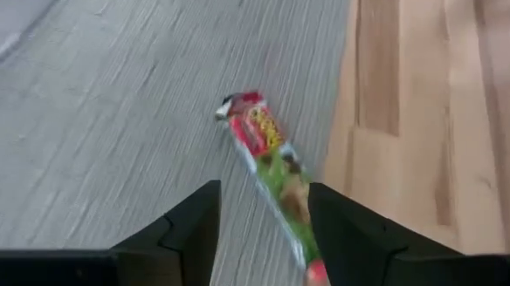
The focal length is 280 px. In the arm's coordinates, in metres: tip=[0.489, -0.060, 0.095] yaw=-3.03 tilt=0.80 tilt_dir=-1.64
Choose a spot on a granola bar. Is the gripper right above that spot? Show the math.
Granola bar: at (274, 166)
Going straight down, the gripper lands at: (235, 232)
Error right in the picture ≈ 0.024 m
Error up in the picture ≈ 0.042 m
Picture right, in the arm's axes = (cos(yaw), sin(yaw)) = (cos(-3.03), sin(-3.03)) = (-0.994, -0.111)
Picture up, in the arm's axes = (-sin(yaw), cos(yaw)) = (0.111, -0.994)
Move = error right × picture right + error up × picture up = 0.024 × (-0.994, -0.111) + 0.042 × (0.111, -0.994) = (-0.019, -0.044) m
Goal = tip + move = (0.489, -0.060) + (-0.019, -0.044) = (0.470, -0.104) m
Distance to move = √((-0.019)² + (-0.044)²) = 0.048 m
Lined up (within 0.02 m)? 0.048 ≥ 0.02, so no
